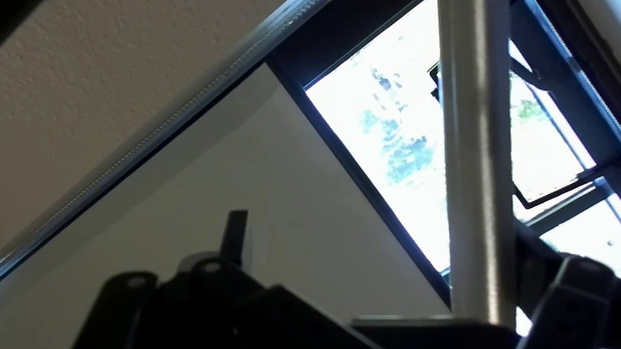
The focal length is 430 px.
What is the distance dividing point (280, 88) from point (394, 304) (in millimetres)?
316

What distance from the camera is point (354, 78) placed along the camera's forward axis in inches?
24.53

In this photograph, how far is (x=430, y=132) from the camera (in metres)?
0.63

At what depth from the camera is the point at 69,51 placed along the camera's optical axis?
0.47 m

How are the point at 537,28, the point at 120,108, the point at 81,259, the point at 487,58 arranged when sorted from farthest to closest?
the point at 81,259
the point at 537,28
the point at 120,108
the point at 487,58

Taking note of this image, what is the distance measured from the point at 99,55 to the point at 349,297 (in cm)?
42.7

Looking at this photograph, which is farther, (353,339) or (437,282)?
(437,282)

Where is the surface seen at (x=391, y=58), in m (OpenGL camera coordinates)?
(0.114, 0.164, -0.617)

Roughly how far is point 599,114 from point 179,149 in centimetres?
53.2

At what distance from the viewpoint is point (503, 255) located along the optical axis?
0.14m

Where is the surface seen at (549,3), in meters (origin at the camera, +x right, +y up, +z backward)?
(0.276, 0.199, -0.517)

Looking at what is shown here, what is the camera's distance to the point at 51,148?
50.2 cm

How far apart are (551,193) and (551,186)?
0.51 inches

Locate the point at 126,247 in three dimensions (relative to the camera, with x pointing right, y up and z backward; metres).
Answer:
(-0.267, -0.106, -0.607)

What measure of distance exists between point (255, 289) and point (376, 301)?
1.629 feet

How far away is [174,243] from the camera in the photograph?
595 mm

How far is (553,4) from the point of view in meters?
0.52

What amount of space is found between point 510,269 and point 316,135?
15.98 inches

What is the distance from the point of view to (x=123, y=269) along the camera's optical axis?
0.61m

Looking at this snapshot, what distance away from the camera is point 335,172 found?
0.54m

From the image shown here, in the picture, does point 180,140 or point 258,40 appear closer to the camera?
point 258,40

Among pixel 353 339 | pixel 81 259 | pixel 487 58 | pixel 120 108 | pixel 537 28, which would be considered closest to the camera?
pixel 353 339

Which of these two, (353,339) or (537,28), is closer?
(353,339)
